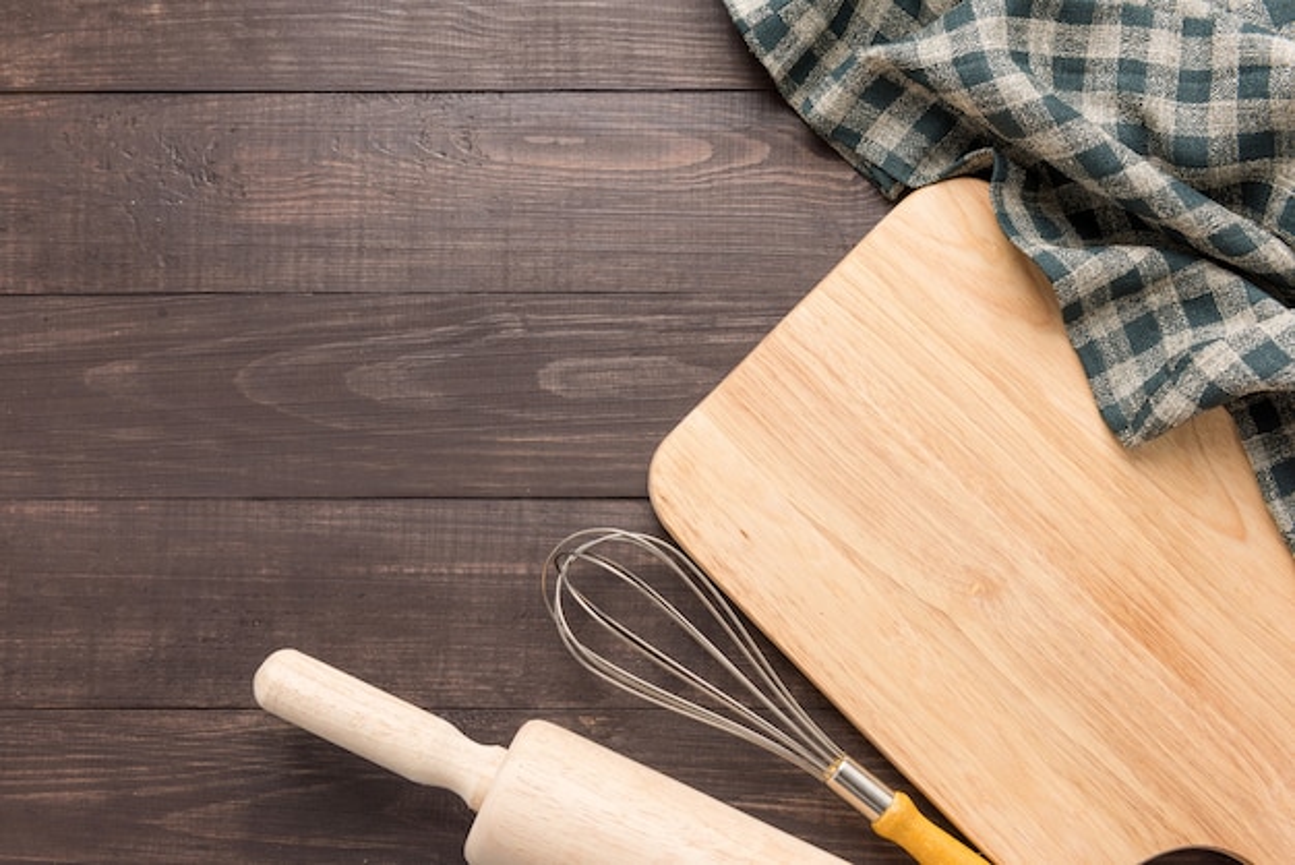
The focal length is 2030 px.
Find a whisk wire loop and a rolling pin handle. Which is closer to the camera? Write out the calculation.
Whisk wire loop: pixel (741, 671), depth ≈ 84.7 cm
Rolling pin handle: pixel (375, 725), depth ≈ 76.7 cm
Comparison: 76.7 < 84.7
Closer: rolling pin handle
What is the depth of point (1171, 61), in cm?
81.9
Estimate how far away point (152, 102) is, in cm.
88.6
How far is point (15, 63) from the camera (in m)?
0.889
